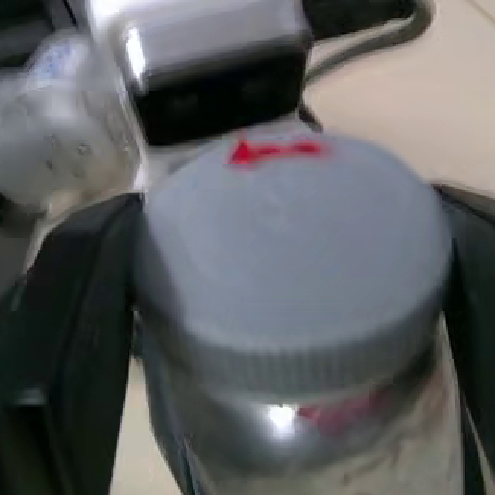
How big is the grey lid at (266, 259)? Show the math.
True size ≈ 4.5 cm
Endpoints: (139, 238), (444, 289)
Size in the image = √((444 - 139)² + (289 - 238)²) = 309 px
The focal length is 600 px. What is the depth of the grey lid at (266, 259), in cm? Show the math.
Distance = focal length × true size / size in the image = 600 × 4.5 / 309 = 8.7 cm
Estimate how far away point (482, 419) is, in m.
0.081
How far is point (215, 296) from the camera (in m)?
0.081
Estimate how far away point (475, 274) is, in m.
0.082
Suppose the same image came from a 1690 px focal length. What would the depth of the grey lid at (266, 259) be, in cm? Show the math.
Distance = focal length × true size / size in the image = 1690 × 4.5 / 309 = 24.6 cm
